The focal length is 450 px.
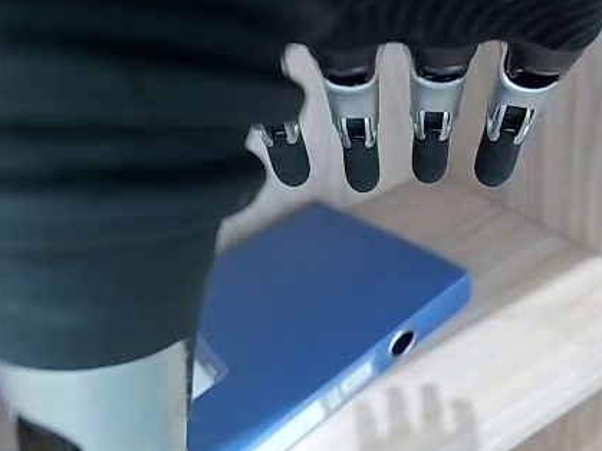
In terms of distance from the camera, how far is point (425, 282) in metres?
0.35

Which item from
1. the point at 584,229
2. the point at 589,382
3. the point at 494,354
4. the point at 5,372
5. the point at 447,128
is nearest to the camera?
the point at 5,372

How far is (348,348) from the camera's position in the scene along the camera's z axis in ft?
1.03

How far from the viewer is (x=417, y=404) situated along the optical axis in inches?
11.81

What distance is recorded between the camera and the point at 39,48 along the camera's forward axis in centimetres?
4.5

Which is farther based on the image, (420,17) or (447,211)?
(447,211)

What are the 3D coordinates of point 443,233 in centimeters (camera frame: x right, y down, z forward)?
(14.5, 0.8, 45.2)

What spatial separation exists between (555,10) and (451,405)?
0.27 meters

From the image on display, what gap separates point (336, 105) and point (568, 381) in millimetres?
254

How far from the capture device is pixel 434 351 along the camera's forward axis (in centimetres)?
33.2

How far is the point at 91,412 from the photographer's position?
2.50 inches

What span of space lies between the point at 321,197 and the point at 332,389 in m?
0.27

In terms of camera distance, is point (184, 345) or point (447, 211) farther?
point (447, 211)

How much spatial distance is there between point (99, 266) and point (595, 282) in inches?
15.34

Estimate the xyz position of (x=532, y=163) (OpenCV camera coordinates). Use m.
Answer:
(0.208, -0.056, 0.403)

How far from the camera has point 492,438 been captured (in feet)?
0.87

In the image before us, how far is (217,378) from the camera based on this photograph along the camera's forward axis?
1.039 ft
